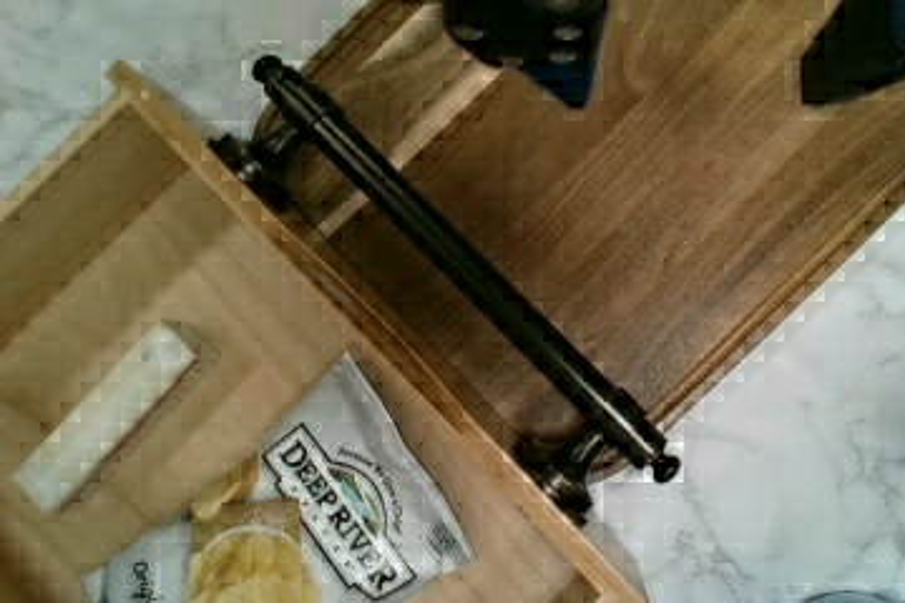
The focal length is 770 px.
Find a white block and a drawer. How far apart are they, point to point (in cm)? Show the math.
White block: pixel (106, 415), depth ≈ 41.4 cm
Drawer: pixel (114, 252), depth ≈ 45.7 cm
Gap in the image plane ≈ 9.1 cm
Depth gap = 45.7 − 41.4 = 4.3 cm
Total distance = √(gap in the image plane² + depth gap²) = √(9.1² + 4.3²) = 10.1 cm
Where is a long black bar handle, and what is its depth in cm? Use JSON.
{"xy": [466, 270], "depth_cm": 39.0}
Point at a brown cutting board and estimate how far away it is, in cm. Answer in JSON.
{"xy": [702, 227], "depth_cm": 45.6}
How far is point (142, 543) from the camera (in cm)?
40.9
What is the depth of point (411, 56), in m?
0.476
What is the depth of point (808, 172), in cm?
45.5
